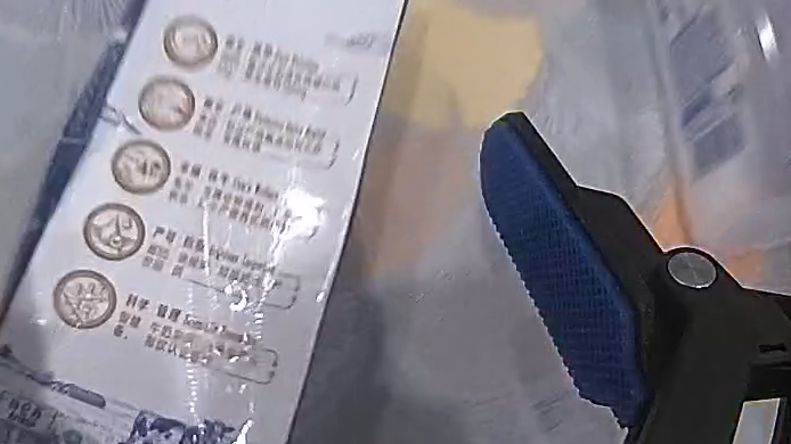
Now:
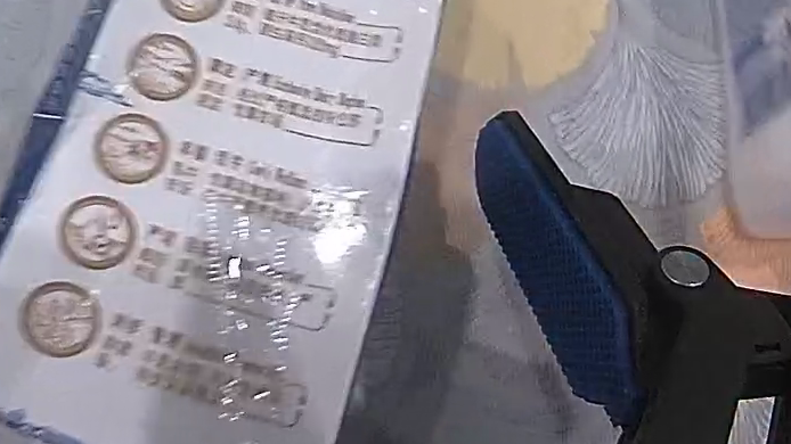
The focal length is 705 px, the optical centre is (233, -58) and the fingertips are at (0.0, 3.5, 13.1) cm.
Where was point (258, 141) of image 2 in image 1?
[242, 163]
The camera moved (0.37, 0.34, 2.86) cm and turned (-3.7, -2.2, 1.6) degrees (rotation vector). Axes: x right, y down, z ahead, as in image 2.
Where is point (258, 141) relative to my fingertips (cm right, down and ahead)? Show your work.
Same point in image 1: (242, 163)
Lens distortion: too large to triangulate
Depth ≈ 9.9 cm
Right of the camera = (x − centre x) × depth / focal length = (258 − 233) × 9.9 / 705 = 0.4 cm
Down from the camera = (y − centre y) × depth / focal length = (141 − (-58)) × 9.9 / 705 = 2.8 cm
From the fingertips = (right, down, depth) − fingertips = (0.4, 2.8, 9.9) − (0.0, 3.5, 13.1) = (0.4, -0.7, -3.2) cm
Would the fingertips close on that exact spot? maybe
